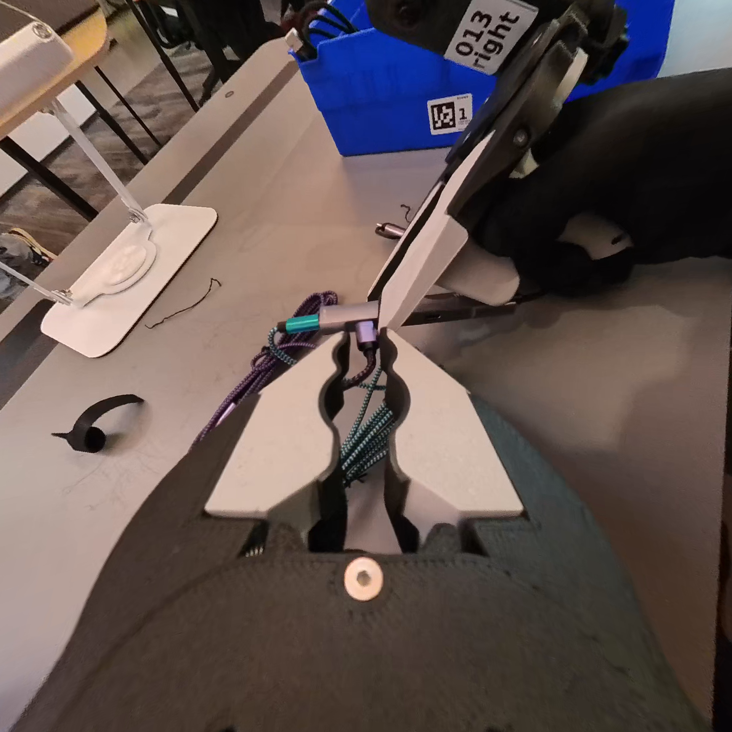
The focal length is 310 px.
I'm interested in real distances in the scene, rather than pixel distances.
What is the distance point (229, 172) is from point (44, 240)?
3026mm

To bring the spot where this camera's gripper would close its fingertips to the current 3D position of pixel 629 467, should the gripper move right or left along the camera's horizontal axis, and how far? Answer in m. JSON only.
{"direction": "right", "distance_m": 0.135}

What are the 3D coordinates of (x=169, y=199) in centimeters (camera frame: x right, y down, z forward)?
(-28.9, -24.5, 45.1)

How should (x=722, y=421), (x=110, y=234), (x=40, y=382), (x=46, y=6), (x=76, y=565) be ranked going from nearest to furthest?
1. (x=722, y=421)
2. (x=76, y=565)
3. (x=46, y=6)
4. (x=40, y=382)
5. (x=110, y=234)

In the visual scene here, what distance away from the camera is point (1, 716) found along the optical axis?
0.190 m

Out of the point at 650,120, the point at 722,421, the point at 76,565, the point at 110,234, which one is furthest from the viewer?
the point at 110,234

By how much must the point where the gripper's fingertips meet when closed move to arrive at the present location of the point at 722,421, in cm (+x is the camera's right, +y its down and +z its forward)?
(18.0, 4.3, 0.3)

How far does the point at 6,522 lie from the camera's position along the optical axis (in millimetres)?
259

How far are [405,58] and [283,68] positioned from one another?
45.5 cm

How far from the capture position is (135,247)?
38.9 cm

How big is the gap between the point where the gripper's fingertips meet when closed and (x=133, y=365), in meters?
0.278

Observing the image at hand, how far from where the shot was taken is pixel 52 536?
24.0cm

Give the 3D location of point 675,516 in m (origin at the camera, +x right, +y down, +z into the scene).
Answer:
(0.145, 0.070, 0.144)

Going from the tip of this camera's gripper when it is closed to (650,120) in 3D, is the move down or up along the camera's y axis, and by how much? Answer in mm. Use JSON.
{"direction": "up", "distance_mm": 83}

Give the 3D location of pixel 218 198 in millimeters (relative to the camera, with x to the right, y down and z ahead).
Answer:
(-197, -224, 410)

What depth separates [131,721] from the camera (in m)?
0.037

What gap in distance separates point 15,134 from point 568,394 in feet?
16.122

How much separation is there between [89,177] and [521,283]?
3.915m

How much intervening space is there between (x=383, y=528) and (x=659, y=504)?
0.137m

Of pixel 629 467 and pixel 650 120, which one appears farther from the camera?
pixel 629 467

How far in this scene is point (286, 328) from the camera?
0.165 meters

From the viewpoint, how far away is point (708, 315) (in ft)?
0.587

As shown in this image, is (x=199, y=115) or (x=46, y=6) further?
(x=199, y=115)

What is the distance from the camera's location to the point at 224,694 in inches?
1.52

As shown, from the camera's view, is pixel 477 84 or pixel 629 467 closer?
pixel 629 467

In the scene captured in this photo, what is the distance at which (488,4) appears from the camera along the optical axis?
0.456ft

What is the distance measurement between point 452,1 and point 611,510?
252 mm
